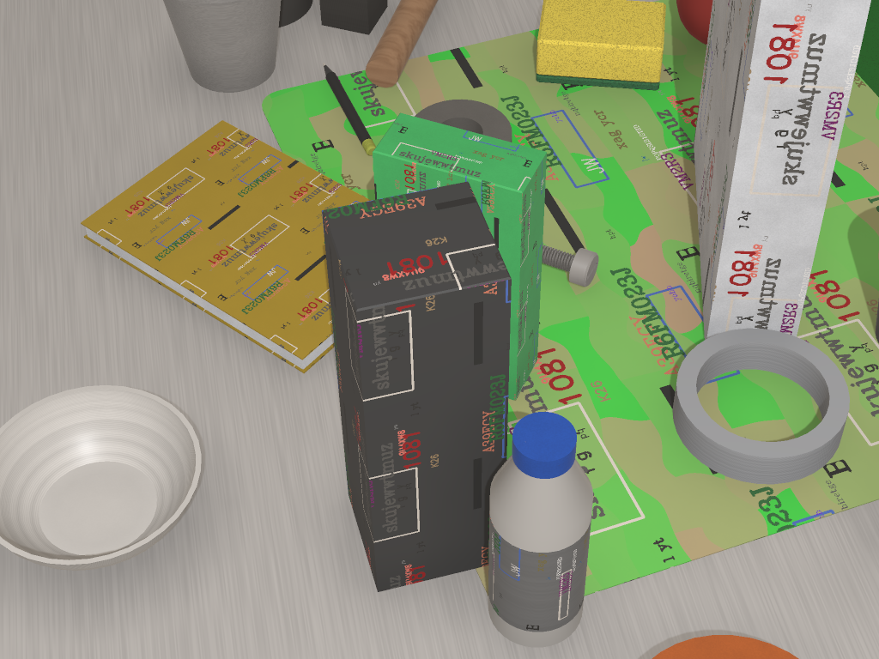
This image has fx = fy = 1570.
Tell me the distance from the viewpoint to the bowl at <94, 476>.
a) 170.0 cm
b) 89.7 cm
b
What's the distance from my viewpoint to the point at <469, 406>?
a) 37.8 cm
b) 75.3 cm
b
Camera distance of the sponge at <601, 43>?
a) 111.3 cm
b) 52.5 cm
a
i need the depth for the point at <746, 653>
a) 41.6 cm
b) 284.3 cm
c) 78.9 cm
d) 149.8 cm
c
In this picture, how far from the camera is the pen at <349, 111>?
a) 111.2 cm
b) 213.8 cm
a
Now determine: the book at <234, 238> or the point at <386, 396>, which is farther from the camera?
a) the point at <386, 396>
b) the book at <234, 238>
b
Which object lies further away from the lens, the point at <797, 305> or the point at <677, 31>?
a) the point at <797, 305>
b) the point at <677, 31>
b
